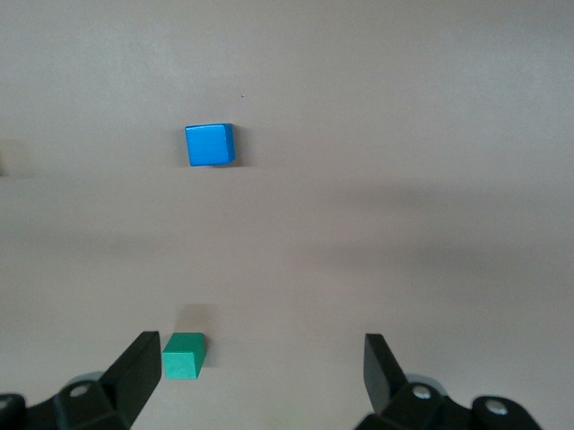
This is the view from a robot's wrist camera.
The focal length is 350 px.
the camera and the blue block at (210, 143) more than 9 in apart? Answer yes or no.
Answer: yes
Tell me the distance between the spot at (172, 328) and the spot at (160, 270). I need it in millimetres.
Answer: Somewhere around 102 mm.
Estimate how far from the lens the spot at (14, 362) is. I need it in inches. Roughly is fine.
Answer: 23 in or so.
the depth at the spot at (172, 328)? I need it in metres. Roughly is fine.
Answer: The camera is 0.56 m from the spot at (172, 328).
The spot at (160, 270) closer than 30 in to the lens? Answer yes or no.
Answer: yes
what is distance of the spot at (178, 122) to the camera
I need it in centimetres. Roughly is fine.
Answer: Looks like 47 cm.
